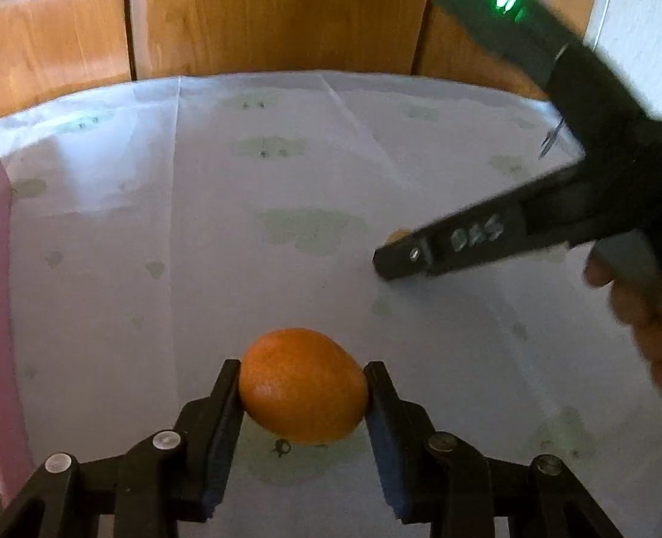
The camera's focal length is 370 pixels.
Prompt: Depth to the spot at [247, 184], please.
Response: 24.0 cm

Prompt: Need depth of the spot at [67, 172] from the camera.
Response: 22.2 cm

Prompt: Which is further off, the spot at [493, 146] or the spot at [298, 535]?
Response: the spot at [493, 146]

Prompt: What distance separates the spot at [606, 355] from the camera?
Response: 18.7 cm

Prompt: the spot at [513, 445] further than 5.8 cm from cam
(Y/N)
Response: Y

